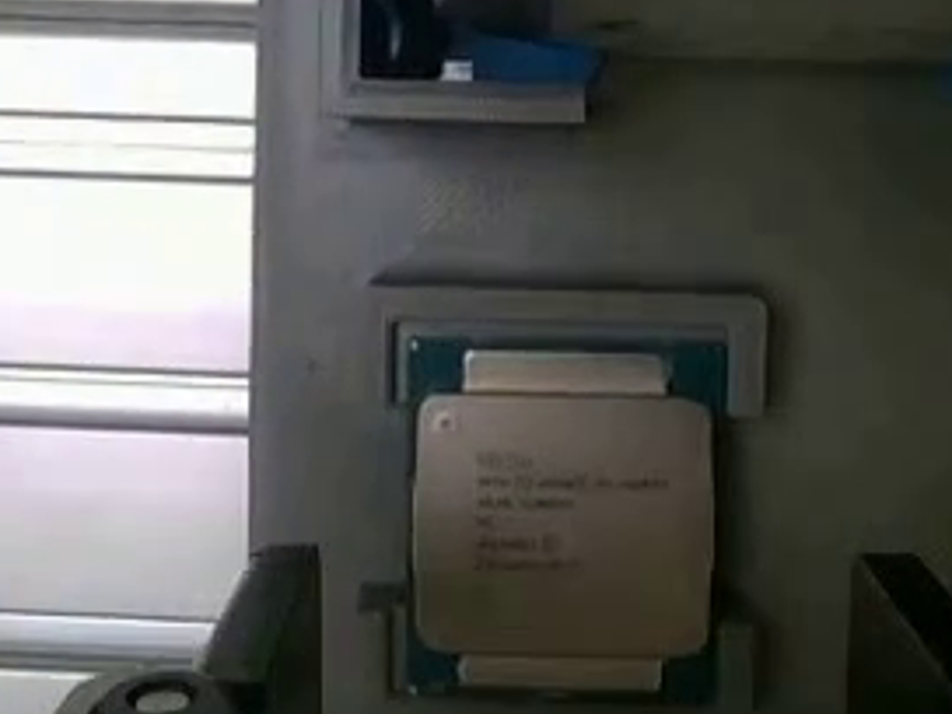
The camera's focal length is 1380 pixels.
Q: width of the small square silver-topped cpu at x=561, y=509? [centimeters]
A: 4.2 centimeters
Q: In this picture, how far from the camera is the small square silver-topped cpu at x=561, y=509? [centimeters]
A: The small square silver-topped cpu at x=561, y=509 sits about 19.5 centimeters away.
